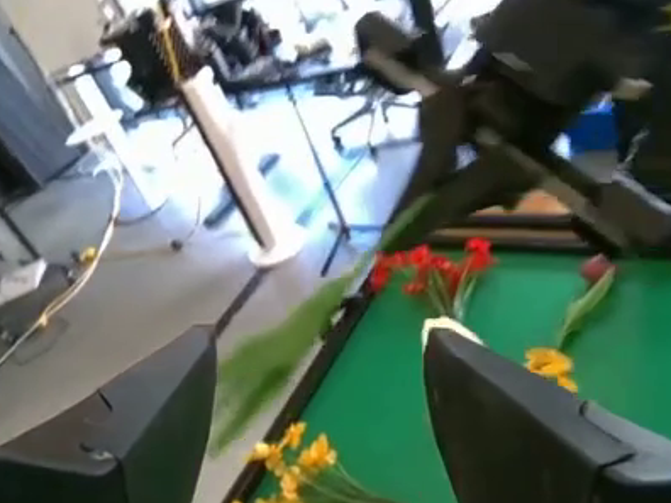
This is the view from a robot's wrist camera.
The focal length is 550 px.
which is nearer, point (536, 229) or point (534, 431)
Answer: Point (534, 431).
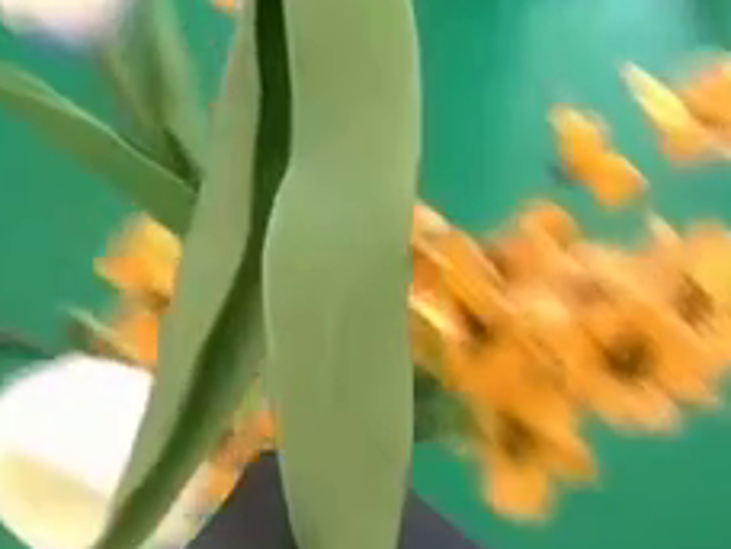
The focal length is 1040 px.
which is nearer, point (104, 252) or point (399, 261)
Answer: Point (399, 261).
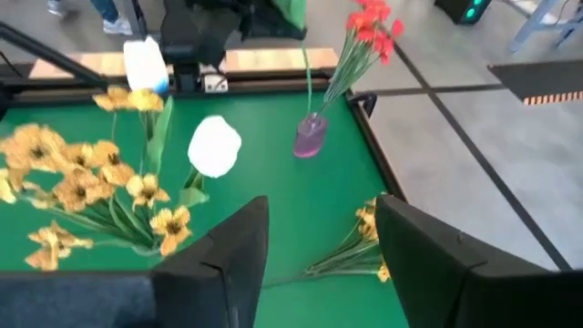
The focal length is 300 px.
which is nearer, point (251, 287) or point (438, 177)
Answer: Point (251, 287).
